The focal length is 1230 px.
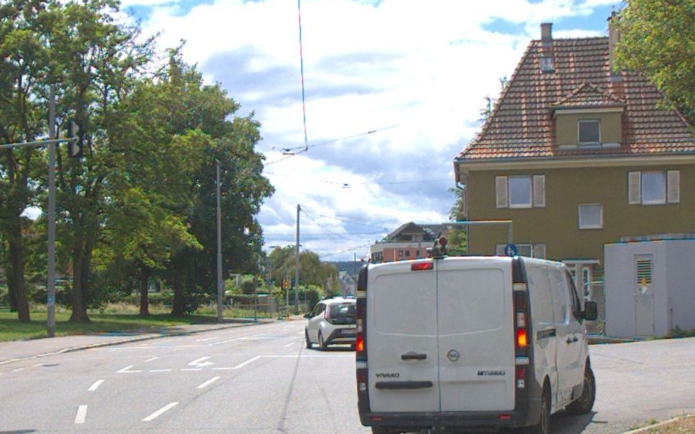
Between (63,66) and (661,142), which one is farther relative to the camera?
(63,66)

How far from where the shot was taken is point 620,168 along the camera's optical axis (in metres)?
52.0

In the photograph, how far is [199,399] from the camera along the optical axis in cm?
1899

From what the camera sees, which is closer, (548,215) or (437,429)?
(437,429)

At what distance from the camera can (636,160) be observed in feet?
170

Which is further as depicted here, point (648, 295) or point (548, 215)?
point (548, 215)

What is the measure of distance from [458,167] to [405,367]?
4076 centimetres

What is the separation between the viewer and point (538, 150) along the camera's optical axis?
52225 mm

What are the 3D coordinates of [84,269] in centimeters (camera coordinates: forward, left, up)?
(6392, 1384, -263)

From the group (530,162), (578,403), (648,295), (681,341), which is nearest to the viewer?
(578,403)

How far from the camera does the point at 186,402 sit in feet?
60.4

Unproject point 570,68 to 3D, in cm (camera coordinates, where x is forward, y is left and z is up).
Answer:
(5572, -986, 625)

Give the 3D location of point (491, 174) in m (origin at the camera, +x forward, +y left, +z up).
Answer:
(52.45, -6.04, 1.66)

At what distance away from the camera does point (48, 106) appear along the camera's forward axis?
58.6 metres

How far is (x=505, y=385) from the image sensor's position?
1205cm

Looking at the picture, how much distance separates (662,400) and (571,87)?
3910 centimetres

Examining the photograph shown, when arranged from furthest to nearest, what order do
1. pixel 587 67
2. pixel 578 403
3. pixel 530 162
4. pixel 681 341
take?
1. pixel 587 67
2. pixel 530 162
3. pixel 681 341
4. pixel 578 403

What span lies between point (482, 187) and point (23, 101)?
22.9 m

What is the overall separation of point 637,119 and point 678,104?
136 feet

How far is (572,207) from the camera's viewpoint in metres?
52.1

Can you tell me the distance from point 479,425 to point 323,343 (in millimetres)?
24043

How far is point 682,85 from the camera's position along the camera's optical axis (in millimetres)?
12221

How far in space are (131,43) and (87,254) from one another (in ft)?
36.3
